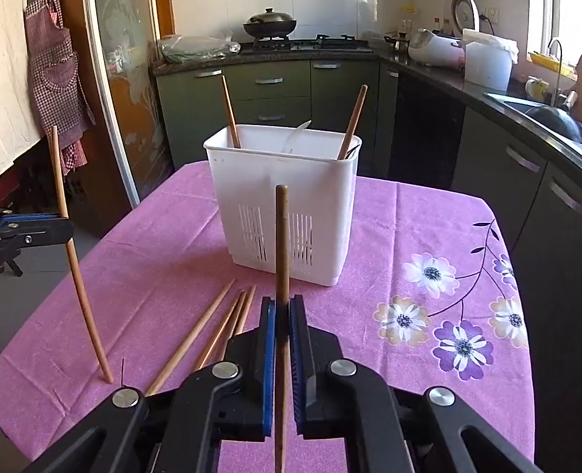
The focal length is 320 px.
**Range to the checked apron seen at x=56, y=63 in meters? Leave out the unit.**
0.87

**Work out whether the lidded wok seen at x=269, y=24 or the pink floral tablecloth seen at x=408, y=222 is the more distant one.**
lidded wok

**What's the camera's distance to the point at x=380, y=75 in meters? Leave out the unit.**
1.60

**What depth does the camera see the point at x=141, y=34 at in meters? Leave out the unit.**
1.34

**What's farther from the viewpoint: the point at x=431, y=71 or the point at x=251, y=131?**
point at x=431, y=71

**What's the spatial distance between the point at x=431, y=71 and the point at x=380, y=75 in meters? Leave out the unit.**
0.50

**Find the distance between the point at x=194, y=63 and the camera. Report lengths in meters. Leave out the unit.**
1.52

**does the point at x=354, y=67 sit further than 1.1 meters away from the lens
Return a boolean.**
True

